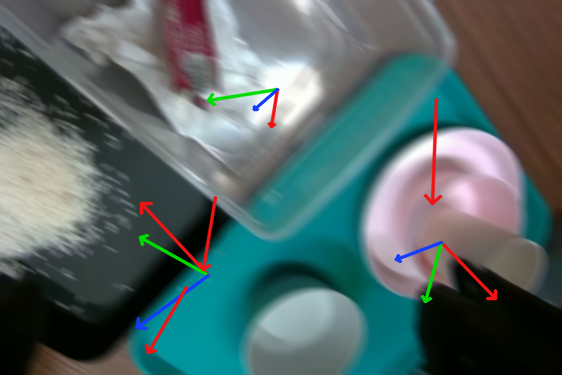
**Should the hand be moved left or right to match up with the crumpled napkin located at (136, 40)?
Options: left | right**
left

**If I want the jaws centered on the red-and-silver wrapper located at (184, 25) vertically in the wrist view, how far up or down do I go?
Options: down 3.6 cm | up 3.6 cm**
up 3.6 cm

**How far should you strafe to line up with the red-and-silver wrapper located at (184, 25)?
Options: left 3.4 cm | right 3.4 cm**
left 3.4 cm

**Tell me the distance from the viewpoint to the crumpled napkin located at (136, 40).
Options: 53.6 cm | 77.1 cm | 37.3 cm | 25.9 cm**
25.9 cm

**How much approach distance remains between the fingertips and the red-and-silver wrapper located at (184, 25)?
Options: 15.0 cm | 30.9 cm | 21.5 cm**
21.5 cm

